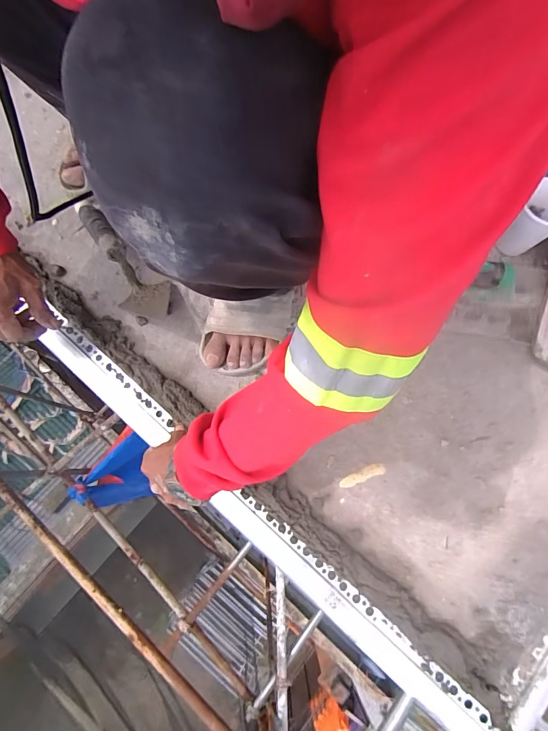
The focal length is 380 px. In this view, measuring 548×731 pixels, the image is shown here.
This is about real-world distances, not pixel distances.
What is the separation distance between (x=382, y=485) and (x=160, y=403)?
31.4 cm

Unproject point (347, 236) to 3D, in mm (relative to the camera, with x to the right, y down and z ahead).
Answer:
(36, -63, 186)

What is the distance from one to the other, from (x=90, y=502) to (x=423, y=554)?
7.565 feet

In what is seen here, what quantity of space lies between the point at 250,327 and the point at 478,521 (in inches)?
15.13

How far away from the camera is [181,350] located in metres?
0.545

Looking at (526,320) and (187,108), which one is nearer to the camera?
(187,108)

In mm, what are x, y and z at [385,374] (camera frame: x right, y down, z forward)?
(68, 6, 233)

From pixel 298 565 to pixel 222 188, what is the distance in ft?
1.437

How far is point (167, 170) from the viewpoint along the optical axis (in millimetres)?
155

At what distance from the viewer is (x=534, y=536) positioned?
479mm

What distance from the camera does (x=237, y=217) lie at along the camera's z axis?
17.4 centimetres

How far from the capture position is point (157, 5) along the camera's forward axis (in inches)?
5.55

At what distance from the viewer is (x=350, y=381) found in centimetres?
23.6

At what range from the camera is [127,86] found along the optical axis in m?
0.146

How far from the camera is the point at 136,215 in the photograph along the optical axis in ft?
0.579

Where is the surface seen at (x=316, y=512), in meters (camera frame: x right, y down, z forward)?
(0.054, 0.186, 0.480)

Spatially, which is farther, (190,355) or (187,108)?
(190,355)

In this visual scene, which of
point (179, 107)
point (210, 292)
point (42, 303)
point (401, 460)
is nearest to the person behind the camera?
point (179, 107)

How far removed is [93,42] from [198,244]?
8.1cm

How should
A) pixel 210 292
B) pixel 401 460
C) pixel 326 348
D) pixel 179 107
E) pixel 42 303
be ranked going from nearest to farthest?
pixel 179 107 < pixel 326 348 < pixel 210 292 < pixel 42 303 < pixel 401 460

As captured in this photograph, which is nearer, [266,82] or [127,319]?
[266,82]

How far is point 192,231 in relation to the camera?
0.175 metres

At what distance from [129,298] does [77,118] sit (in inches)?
16.03
